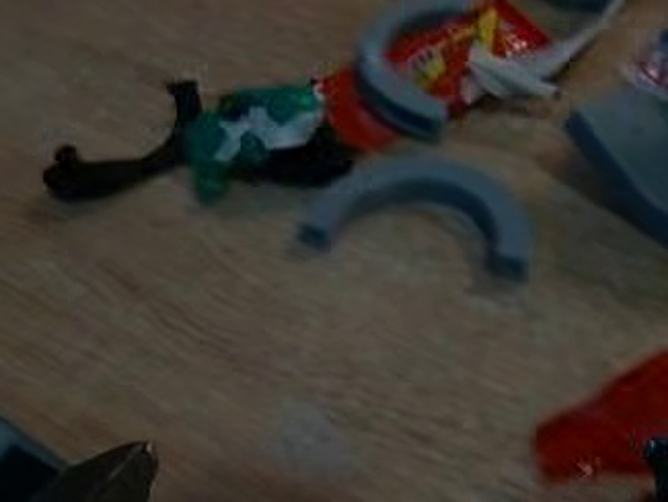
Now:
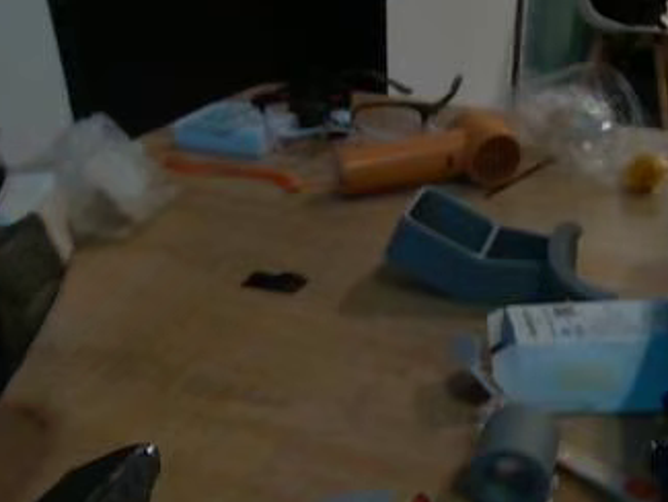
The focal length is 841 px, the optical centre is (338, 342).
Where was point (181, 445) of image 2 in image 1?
out of view
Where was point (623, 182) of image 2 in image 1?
out of view
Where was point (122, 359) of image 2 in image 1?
out of view
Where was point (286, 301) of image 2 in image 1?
out of view
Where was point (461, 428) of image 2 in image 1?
out of view
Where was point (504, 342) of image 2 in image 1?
out of view
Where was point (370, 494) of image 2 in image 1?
out of view
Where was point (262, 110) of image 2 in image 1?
out of view
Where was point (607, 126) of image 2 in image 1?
out of view
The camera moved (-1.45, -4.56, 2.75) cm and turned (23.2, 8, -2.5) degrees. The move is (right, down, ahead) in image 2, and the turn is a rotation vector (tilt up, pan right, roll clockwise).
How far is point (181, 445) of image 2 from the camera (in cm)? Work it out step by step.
Match in image 1: out of view, so can't triangulate
Depth: about 32.4 cm
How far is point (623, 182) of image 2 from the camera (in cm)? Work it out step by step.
Match in image 1: out of view, so can't triangulate
Depth: about 54.1 cm
